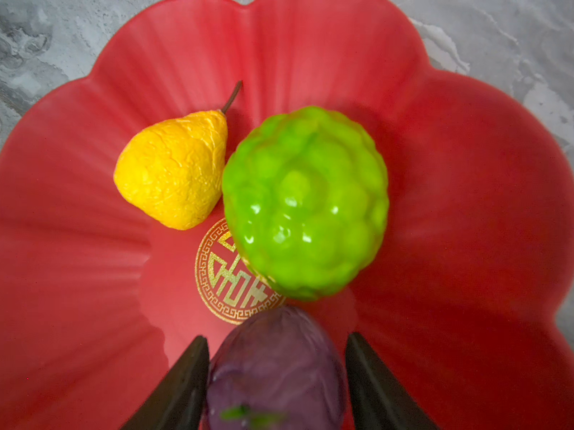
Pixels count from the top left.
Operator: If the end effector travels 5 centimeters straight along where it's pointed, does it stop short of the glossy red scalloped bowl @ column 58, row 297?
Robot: no
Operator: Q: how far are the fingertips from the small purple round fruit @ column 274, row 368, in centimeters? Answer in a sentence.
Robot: The small purple round fruit @ column 274, row 368 lies roughly 1.3 centimeters from the fingertips.
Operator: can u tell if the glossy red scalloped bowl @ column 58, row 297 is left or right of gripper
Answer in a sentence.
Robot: To reach the glossy red scalloped bowl @ column 58, row 297, the hand has to go left.
